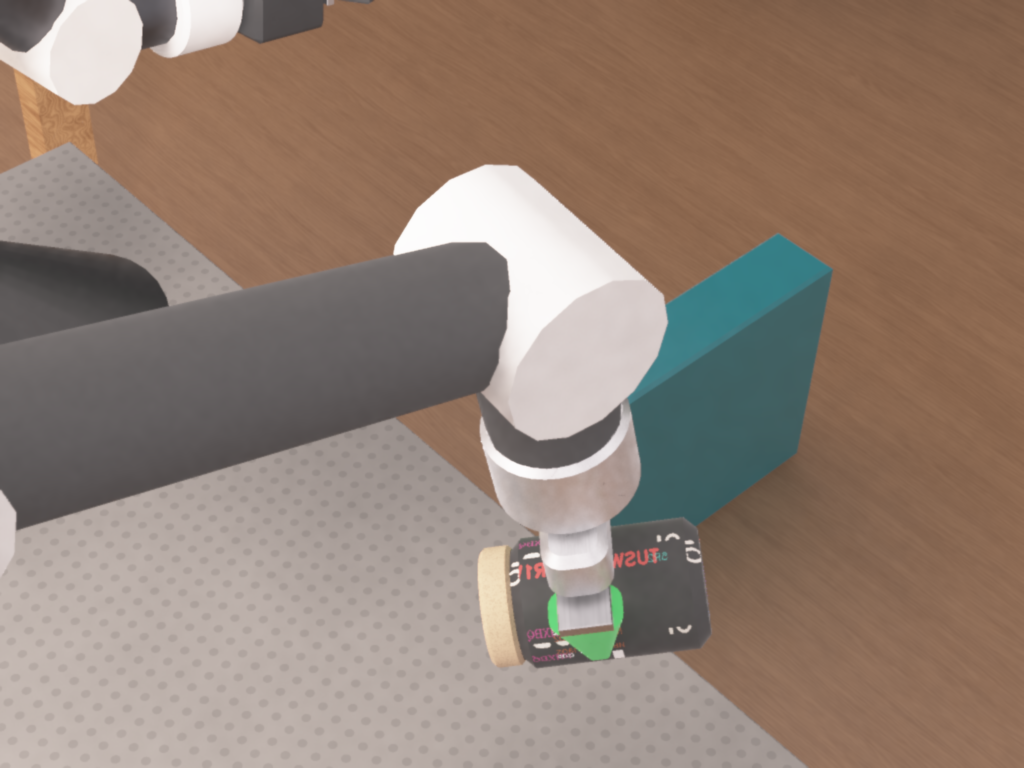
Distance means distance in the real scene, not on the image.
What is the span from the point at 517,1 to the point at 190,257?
1574 mm

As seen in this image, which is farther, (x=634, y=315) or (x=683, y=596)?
(x=683, y=596)

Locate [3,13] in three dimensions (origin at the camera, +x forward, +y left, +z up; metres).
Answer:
(1.025, 0.283, 0.206)

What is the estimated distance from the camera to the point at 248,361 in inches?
24.32

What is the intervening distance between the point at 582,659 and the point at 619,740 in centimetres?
16.2

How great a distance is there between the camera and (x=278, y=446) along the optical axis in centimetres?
64.1

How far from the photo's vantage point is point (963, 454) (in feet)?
6.987

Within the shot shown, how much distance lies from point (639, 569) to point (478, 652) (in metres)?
0.228

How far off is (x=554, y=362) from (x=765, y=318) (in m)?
1.204

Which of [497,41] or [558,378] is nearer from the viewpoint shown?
[558,378]

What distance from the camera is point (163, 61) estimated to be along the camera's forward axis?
263.6 centimetres

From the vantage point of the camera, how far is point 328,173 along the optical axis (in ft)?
8.089

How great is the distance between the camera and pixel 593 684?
1040 mm

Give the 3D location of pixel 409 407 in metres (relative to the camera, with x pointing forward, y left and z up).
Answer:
(0.677, 0.038, -0.009)

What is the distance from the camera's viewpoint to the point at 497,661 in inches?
34.26

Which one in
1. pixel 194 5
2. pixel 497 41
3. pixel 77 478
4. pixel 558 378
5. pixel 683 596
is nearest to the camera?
pixel 77 478

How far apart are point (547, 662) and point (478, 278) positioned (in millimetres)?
251

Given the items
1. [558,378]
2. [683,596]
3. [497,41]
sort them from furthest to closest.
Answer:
[497,41], [683,596], [558,378]

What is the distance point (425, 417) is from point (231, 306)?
1.521m

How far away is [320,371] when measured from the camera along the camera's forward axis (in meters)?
0.635

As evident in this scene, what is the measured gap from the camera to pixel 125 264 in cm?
86.2

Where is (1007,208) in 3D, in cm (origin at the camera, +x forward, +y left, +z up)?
(244.9, -65.8, 23.3)
